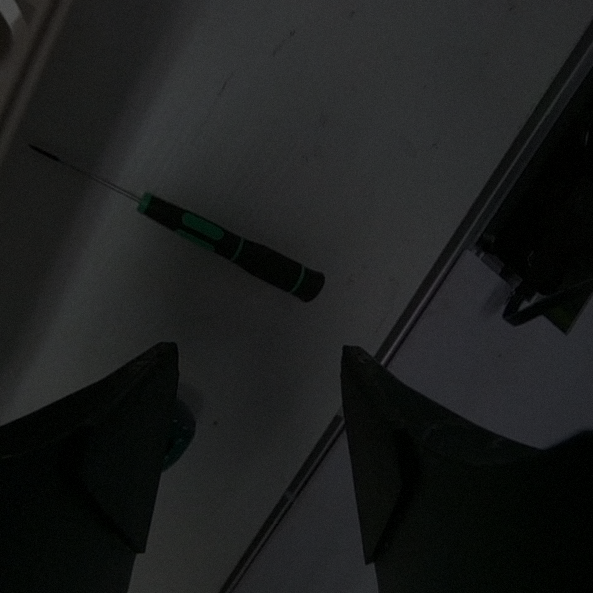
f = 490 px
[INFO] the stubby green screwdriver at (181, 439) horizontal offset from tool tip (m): left 0.04
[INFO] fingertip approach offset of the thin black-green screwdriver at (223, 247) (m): 0.08
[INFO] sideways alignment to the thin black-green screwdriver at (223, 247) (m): left 0.02
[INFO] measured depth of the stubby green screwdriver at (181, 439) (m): 0.23
